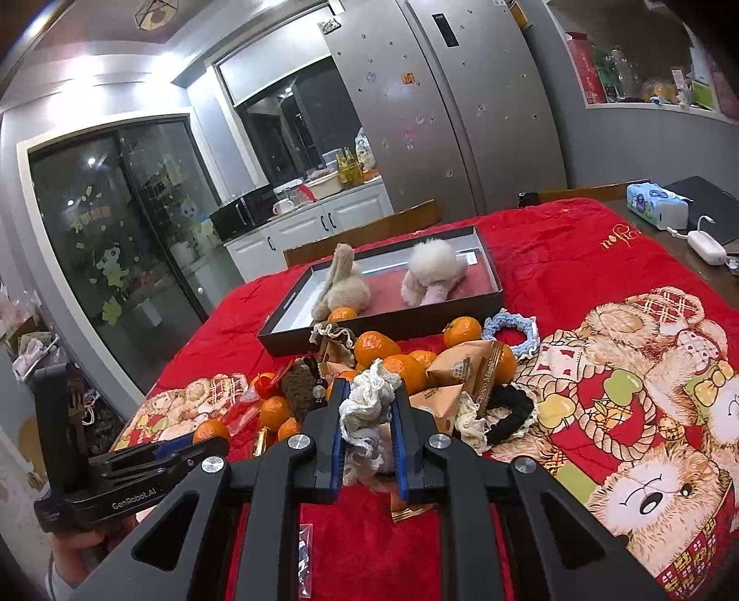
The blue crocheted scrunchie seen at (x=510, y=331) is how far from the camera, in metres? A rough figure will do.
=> approx. 0.26m
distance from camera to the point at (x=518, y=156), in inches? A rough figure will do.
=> approx. 40in
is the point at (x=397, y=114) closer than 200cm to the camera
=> yes
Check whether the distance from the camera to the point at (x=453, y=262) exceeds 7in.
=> yes
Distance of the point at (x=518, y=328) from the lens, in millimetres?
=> approx. 252mm
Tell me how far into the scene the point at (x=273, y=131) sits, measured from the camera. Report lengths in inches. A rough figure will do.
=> approx. 74in
